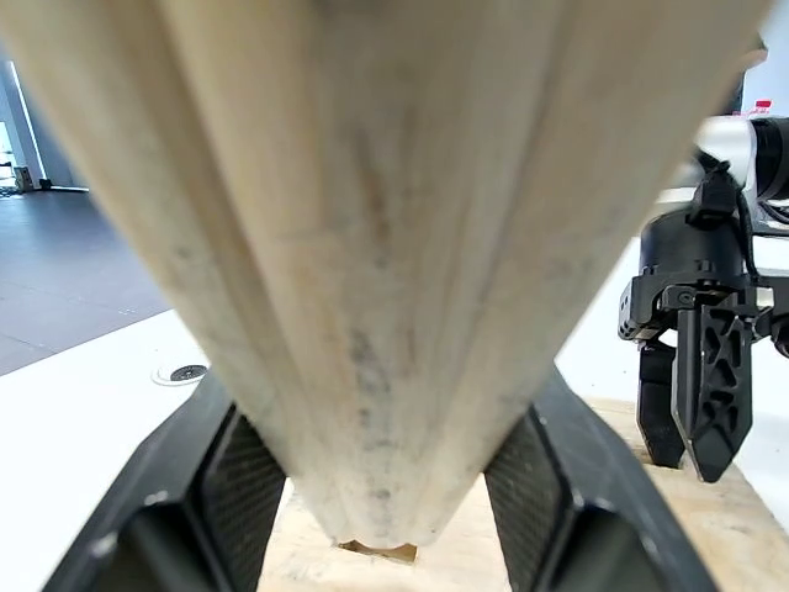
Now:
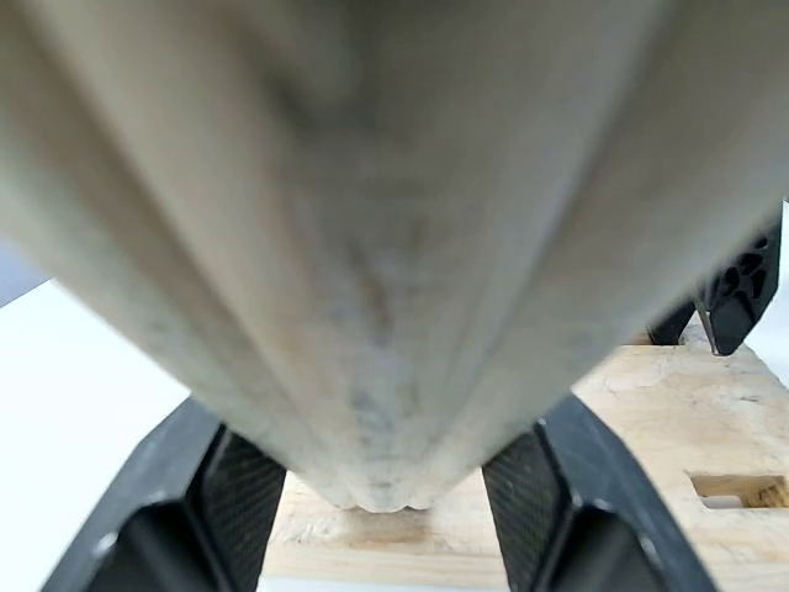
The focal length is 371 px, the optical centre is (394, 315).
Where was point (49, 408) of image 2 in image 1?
[81, 470]
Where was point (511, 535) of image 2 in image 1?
on the gripper
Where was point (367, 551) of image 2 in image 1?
out of view
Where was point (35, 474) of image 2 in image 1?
[52, 528]
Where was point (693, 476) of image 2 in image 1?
out of view
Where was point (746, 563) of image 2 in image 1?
out of view
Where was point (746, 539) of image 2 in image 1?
out of view
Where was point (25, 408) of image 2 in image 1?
[61, 466]
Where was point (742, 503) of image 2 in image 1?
out of view
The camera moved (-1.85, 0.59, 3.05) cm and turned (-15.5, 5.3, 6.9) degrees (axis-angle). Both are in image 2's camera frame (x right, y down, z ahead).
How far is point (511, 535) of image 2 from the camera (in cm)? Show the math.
Same point in image 1: it moves with the camera, so can't triangulate
Depth ≈ 6.8 cm
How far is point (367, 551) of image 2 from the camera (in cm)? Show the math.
Same point in image 1: out of view, so can't triangulate
Depth ≈ 10.2 cm
